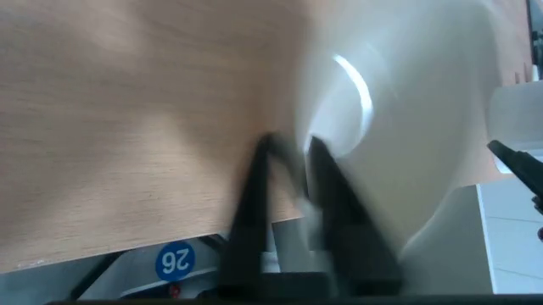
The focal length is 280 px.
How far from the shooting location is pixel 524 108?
41.7 centimetres

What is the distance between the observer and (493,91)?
46.6cm

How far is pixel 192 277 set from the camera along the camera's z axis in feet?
2.224
